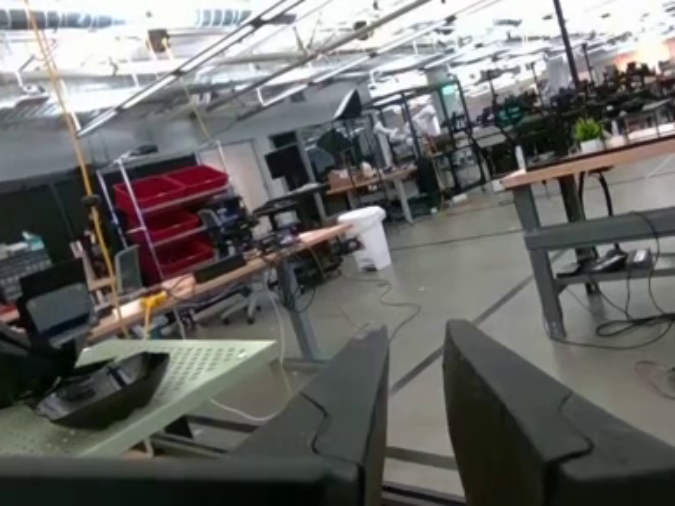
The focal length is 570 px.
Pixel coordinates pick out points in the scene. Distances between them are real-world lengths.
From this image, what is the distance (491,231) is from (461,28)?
5.921 ft

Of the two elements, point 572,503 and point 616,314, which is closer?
point 572,503

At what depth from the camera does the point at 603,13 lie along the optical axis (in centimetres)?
401.0

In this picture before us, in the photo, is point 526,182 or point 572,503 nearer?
point 572,503

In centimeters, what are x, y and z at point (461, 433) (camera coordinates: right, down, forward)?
(2.0, 2.8, 8.9)

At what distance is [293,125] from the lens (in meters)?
5.12

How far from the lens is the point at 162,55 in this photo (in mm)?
4554

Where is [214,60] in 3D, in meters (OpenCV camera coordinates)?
(-1.034, -1.633, 4.812)

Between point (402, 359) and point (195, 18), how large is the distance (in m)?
2.93

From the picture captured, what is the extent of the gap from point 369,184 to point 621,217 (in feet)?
9.85

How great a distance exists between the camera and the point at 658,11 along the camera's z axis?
13.282 feet

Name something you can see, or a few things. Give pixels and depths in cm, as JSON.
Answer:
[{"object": "pale green perforated stand", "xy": [53, 433], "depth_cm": 40.6}]

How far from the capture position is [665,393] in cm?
199.4

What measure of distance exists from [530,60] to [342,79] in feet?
5.47

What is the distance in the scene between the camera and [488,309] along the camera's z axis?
3469 millimetres

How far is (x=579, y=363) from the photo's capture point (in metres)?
2.43

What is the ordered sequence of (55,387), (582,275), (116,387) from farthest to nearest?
(582,275) → (55,387) → (116,387)

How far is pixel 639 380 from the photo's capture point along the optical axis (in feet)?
6.98
